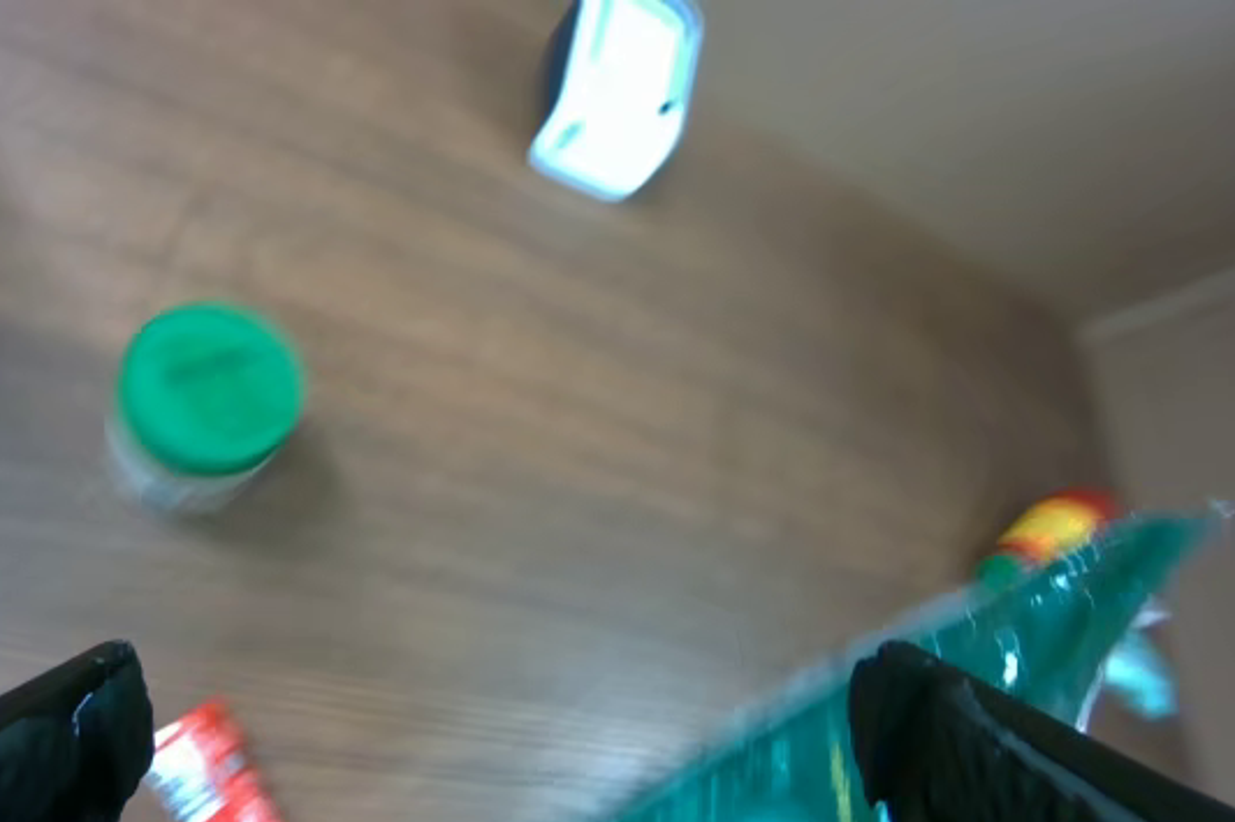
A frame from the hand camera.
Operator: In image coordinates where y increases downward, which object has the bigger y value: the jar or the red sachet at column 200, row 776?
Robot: the red sachet
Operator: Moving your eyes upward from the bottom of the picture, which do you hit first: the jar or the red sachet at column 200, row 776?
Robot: the red sachet
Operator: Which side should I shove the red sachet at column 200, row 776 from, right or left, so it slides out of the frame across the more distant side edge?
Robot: left
